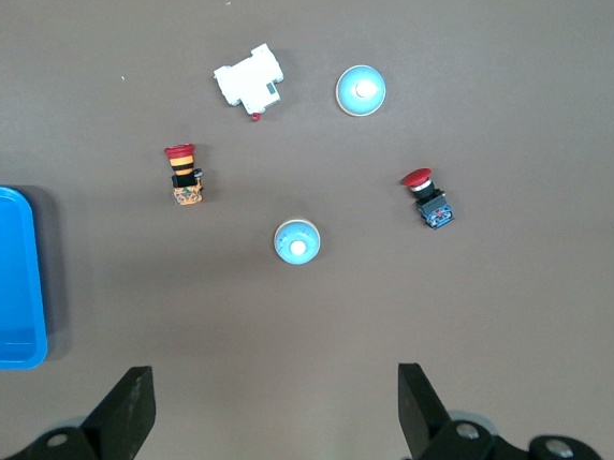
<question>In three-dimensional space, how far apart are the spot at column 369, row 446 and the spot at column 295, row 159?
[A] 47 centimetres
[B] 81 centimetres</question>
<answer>A</answer>
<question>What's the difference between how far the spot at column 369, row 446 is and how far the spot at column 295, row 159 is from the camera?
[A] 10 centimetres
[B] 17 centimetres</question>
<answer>A</answer>
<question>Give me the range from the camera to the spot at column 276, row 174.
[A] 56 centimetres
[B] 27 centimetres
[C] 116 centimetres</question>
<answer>A</answer>
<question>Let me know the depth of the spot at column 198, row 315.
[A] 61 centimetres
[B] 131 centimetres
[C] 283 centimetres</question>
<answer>A</answer>
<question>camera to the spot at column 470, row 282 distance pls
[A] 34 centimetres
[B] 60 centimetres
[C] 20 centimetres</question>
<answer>B</answer>
